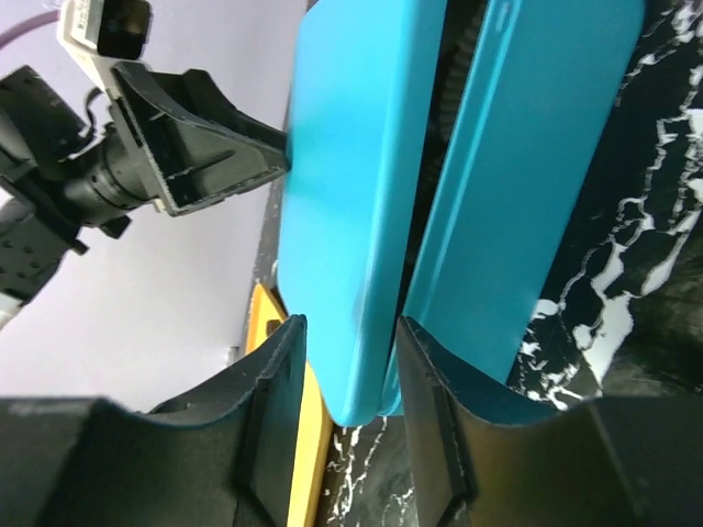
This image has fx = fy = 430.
Pixel <331, 157> is at a depth of 7.8 inches.
The distance of pixel <344, 358> from pixel <331, 157> is about 3.6 inches.
From the lens, pixel <237, 164> is about 10.9 inches away.
Pixel <473, 332> and pixel <588, 333> are 1.6 inches apart.
